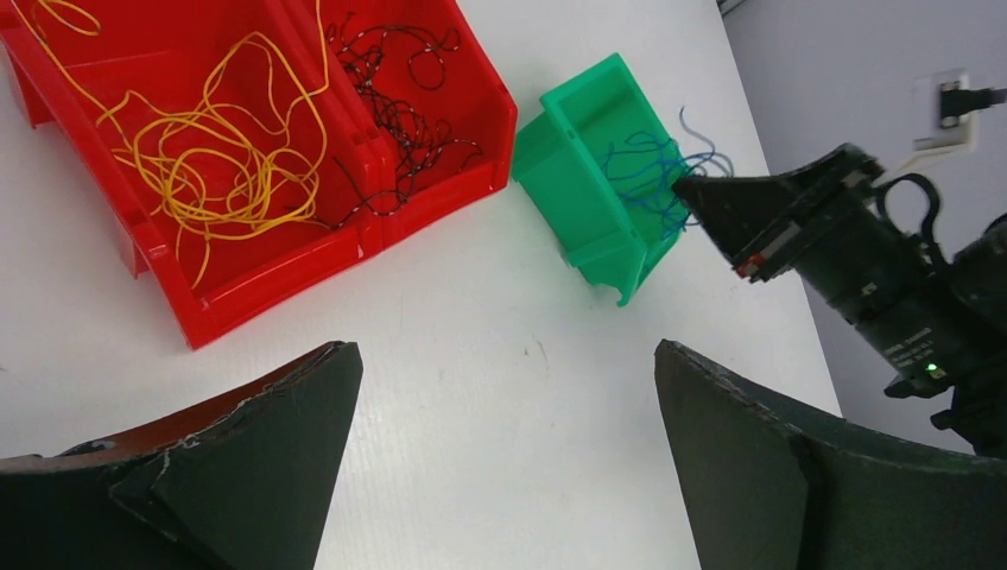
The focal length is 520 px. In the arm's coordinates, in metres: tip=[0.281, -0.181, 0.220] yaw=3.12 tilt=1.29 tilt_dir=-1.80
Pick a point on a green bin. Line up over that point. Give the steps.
Green bin: pixel (613, 236)
Where the gripper would land: (312, 414)
Gap right in the image: about 0.193 m
Gap up in the image: about 0.144 m
Image right, in the arm's axes = (cos(yaw), sin(yaw)) = (cos(3.12), sin(3.12)) = (-1.000, 0.022)
Image up, in the arm's axes = (-sin(yaw), cos(yaw)) = (-0.022, -1.000)
Move = gap right * image right + gap up * image up = 0.193 * (-1.000, 0.022) + 0.144 * (-0.022, -1.000) = (-0.196, -0.140) m
Goal = tip + move = (0.281, -0.181) + (-0.196, -0.140) = (0.085, -0.321) m
Length of the move = sqrt((-0.196)^2 + (-0.140)^2) = 0.241 m
Lined up already (within 0.02 m)? 0.241 >= 0.02, so no
